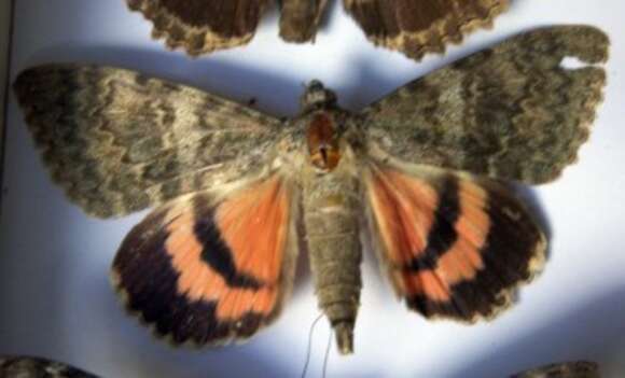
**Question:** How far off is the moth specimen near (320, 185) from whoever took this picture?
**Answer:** Roughly 0.184 m

